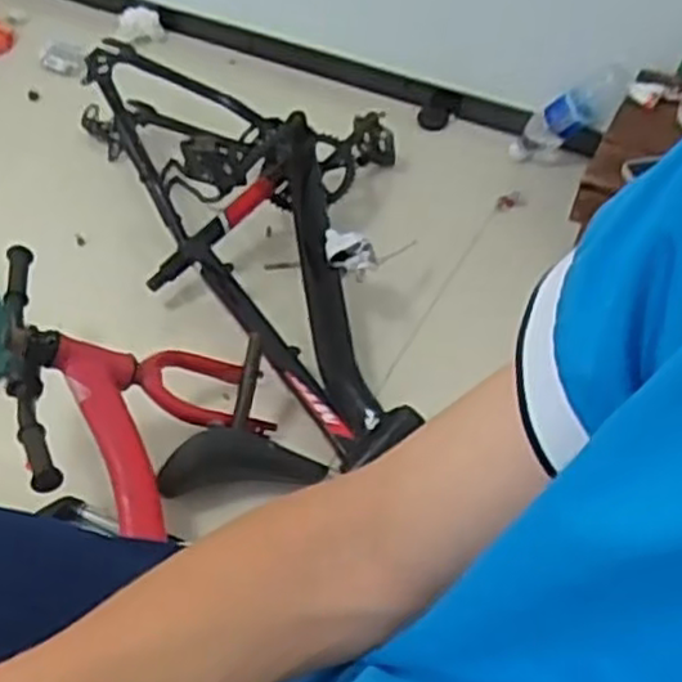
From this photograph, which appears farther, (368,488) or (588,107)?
(588,107)

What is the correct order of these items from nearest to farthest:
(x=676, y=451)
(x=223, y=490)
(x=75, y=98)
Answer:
(x=676, y=451) < (x=223, y=490) < (x=75, y=98)

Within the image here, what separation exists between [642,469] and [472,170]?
1.426 m

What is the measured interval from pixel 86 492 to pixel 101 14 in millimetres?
1097

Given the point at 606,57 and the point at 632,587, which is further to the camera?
the point at 606,57

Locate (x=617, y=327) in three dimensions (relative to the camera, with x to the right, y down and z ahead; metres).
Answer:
(0.079, -0.002, 0.271)

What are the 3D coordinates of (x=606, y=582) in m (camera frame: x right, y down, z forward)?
(0.076, 0.070, 0.255)

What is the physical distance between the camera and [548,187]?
159.7 cm

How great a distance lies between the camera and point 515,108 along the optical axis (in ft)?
5.459

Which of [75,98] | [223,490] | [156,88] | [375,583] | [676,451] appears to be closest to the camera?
[676,451]

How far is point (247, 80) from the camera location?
1.822 meters

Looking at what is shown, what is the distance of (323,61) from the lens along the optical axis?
5.762ft

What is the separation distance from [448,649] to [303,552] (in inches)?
2.86

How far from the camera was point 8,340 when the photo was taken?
1023mm

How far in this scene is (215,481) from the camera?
3.734ft

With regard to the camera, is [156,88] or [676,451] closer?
[676,451]

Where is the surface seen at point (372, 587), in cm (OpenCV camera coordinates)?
(1.3, 9.8, 34.5)

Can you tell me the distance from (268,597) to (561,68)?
56.40 inches

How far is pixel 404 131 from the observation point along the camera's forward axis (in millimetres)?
1663

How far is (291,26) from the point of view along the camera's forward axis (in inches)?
69.25

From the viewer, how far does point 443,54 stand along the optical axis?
1620 mm

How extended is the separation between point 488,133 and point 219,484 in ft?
2.857

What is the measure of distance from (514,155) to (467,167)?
0.088 m
